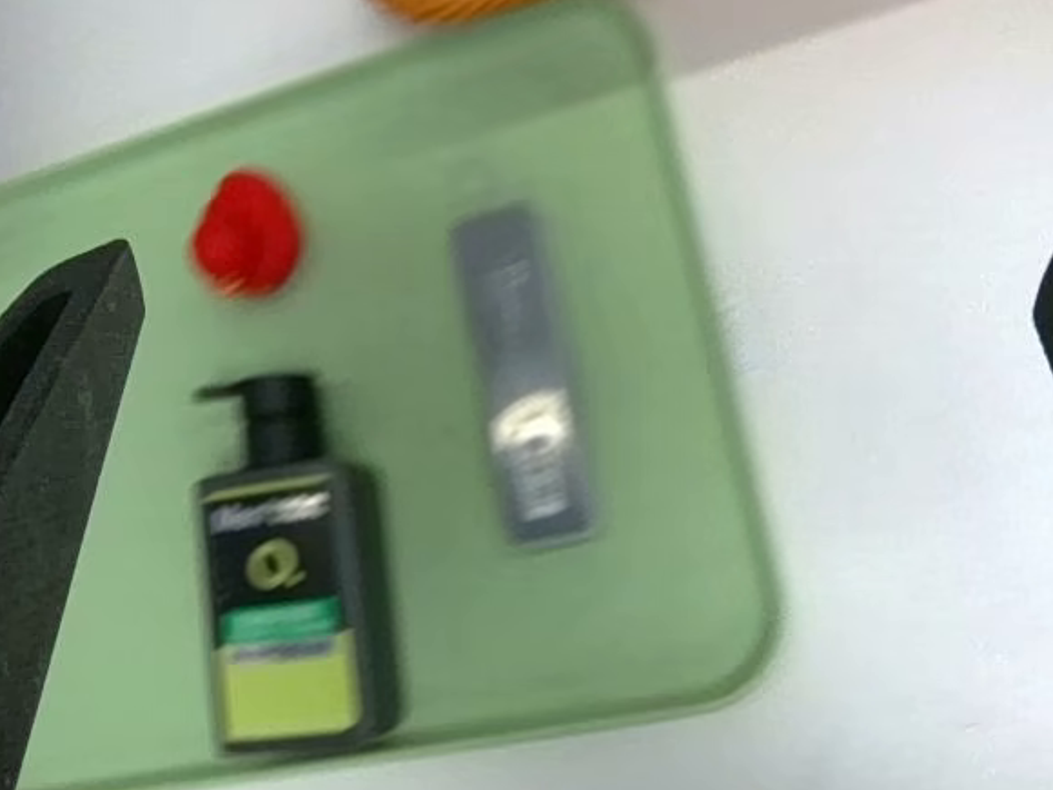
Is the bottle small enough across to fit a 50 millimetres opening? No.
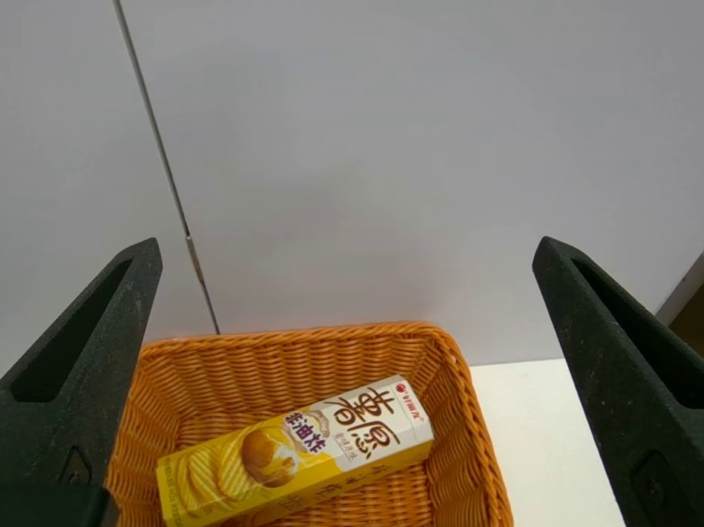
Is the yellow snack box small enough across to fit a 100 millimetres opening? Yes.
